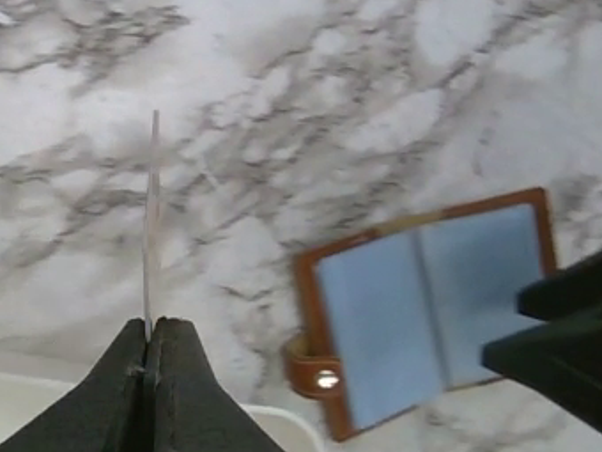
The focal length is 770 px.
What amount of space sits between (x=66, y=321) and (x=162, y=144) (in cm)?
9.6

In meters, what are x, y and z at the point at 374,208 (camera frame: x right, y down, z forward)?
(0.038, -0.010, 0.435)

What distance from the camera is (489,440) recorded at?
0.481 m

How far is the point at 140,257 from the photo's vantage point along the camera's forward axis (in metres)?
0.356

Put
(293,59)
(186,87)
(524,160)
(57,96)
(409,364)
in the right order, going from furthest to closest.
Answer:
(524,160) > (409,364) > (293,59) > (186,87) > (57,96)

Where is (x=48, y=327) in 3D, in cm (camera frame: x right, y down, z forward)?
(-11.4, 4.5, 33.1)

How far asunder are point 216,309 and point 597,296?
0.596 feet

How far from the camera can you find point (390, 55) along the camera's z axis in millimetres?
443

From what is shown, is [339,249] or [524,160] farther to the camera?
[524,160]

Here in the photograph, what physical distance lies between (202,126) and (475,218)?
18.3cm

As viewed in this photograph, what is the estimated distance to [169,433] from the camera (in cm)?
8.7

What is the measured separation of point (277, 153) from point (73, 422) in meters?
0.318

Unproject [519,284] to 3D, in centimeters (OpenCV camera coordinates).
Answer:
(13.0, 3.6, 49.0)

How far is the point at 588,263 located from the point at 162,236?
8.04 inches

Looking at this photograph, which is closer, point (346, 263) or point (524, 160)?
point (346, 263)

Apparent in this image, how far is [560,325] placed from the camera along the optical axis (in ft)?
1.161

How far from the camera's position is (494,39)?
489mm

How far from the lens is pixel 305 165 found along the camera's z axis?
410 millimetres

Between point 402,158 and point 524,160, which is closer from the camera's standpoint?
point 402,158

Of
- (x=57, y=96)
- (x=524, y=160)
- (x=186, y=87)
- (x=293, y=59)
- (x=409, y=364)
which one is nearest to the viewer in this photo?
(x=57, y=96)

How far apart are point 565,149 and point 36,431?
0.484m

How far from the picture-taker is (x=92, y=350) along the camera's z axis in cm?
34.3

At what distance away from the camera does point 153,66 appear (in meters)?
0.363
